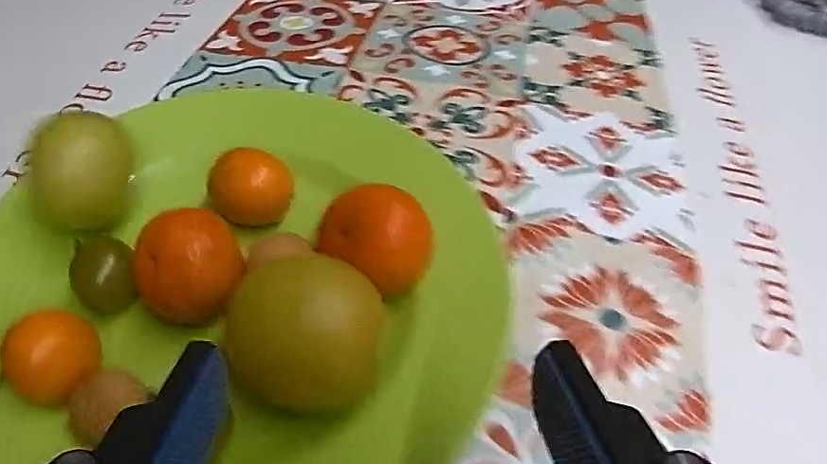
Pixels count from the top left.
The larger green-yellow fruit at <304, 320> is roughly 4.6 centimeters across.
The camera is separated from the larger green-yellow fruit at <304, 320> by 16.3 centimeters.
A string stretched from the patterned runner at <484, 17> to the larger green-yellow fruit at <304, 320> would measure 29.4 centimeters.
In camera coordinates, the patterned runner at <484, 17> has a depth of 39.2 centimeters.
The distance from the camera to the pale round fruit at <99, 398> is 16.1 centimeters.
